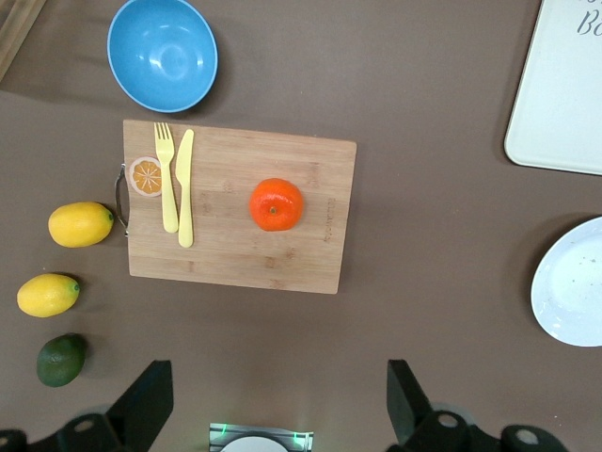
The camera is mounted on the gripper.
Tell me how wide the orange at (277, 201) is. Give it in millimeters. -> 73 millimeters
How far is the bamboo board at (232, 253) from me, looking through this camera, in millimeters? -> 567 millimeters
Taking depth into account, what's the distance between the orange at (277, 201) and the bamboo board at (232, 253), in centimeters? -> 13.4 centimeters
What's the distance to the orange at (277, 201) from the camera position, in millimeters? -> 484 millimeters
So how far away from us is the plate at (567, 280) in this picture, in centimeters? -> 58.6 centimeters
